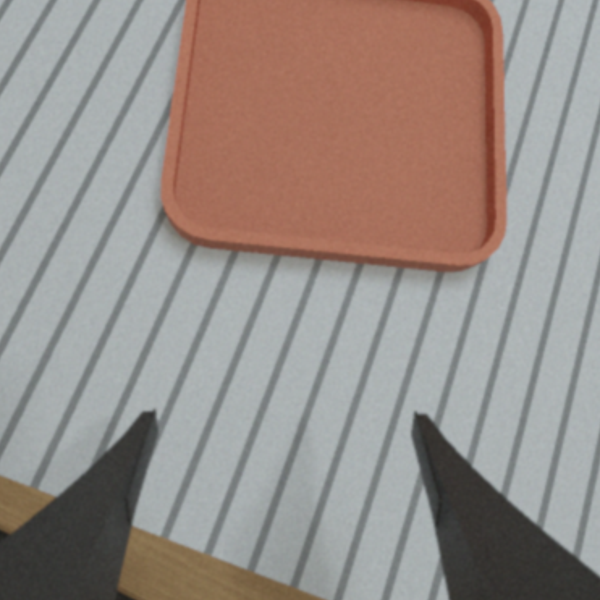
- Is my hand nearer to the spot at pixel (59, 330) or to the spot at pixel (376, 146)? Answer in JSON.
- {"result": "spot at pixel (59, 330)"}
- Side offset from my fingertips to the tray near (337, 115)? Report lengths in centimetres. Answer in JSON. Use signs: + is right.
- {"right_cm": 2}
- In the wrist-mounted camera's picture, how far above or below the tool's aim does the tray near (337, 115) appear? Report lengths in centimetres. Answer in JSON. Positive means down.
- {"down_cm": -5}
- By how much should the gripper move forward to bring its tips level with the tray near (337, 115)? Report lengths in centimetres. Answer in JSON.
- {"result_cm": 14}
